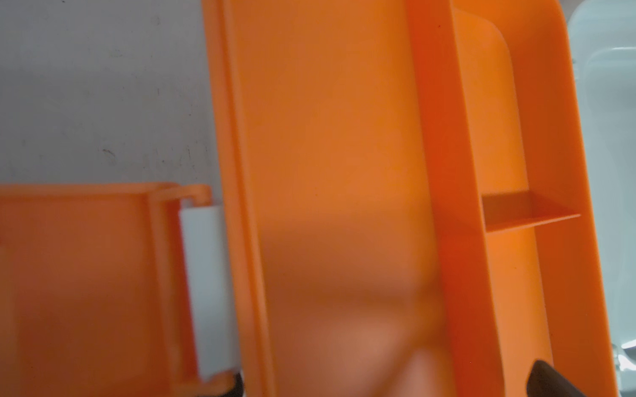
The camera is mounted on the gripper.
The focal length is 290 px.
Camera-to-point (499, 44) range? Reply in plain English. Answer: About 123 mm from the camera.
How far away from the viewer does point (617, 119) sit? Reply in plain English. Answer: The camera is 129 mm from point (617, 119).
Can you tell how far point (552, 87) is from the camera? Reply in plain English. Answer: Roughly 110 mm from the viewpoint.
